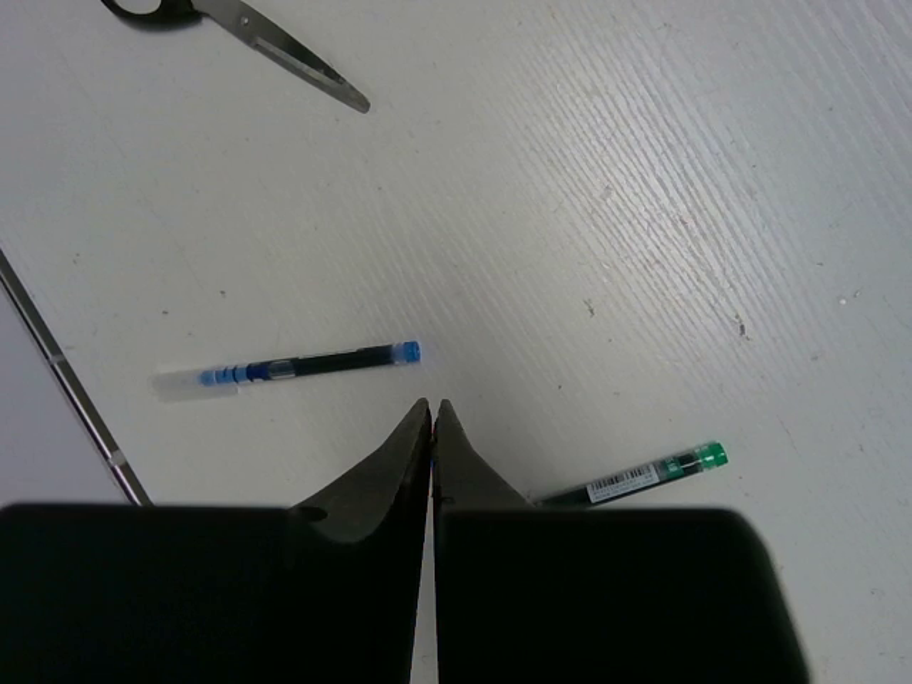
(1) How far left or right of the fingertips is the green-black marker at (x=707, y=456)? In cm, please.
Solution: 11.1 centimetres right
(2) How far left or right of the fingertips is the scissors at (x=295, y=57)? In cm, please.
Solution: 6.9 centimetres left
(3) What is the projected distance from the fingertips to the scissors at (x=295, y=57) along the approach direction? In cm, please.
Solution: About 18.3 centimetres
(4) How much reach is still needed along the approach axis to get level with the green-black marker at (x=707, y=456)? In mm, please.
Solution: About 31 millimetres
